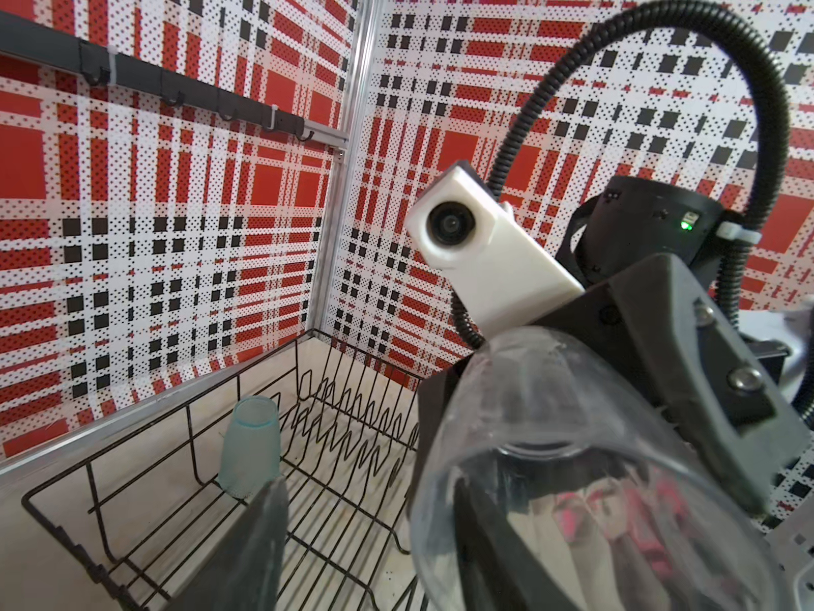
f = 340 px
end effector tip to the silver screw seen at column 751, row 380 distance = 121 mm
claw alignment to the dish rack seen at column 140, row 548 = Left 251 mm; down 308 mm
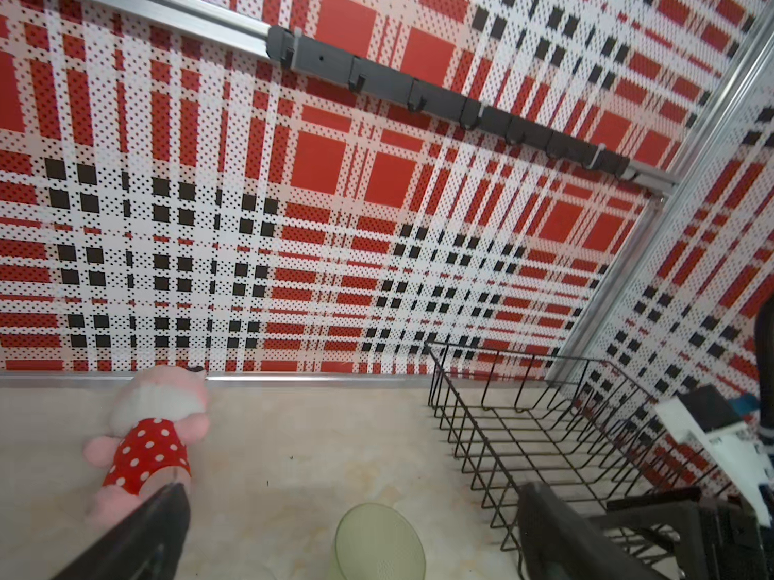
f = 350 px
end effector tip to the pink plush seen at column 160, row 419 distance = 383 mm
